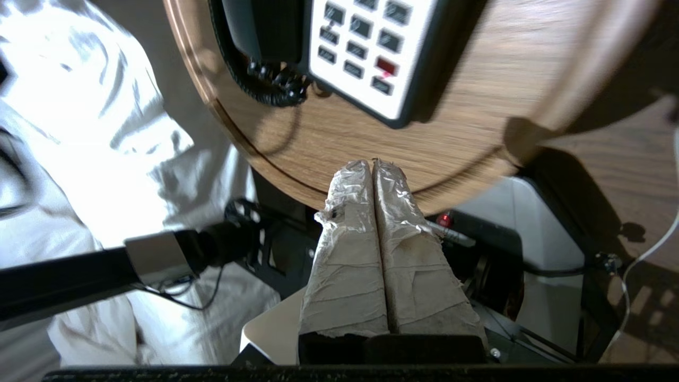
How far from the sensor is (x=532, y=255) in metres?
0.567

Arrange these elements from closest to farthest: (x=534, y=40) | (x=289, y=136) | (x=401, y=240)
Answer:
(x=401, y=240), (x=534, y=40), (x=289, y=136)

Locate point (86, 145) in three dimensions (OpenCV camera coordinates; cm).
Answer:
(-48.6, -9.0, 64.0)

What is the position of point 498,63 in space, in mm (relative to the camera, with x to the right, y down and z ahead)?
(87, -72, 188)

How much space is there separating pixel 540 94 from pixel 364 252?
0.152m

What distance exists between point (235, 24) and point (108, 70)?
1.634 feet

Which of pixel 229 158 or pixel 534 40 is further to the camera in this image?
pixel 229 158

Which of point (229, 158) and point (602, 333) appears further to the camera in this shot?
point (229, 158)

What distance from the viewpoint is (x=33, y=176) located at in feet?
3.780

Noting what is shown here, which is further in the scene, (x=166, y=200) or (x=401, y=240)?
(x=166, y=200)

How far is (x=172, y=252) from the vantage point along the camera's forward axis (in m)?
0.532

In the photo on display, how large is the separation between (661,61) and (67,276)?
0.938 m

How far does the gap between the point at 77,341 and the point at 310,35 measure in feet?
4.701

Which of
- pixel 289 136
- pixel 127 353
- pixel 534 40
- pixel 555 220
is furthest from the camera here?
pixel 127 353

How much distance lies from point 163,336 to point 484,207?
1.027 metres

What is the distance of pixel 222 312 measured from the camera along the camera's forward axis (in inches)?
37.85

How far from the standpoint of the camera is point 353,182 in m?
0.107

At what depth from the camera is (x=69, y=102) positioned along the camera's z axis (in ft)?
1.921

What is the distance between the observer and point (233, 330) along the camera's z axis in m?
1.006

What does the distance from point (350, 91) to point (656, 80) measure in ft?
2.159

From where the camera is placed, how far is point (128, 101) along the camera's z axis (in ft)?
1.963

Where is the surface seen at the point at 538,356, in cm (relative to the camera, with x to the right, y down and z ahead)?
(24.2, 20.1, 41.4)

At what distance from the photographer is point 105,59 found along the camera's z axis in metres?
0.564
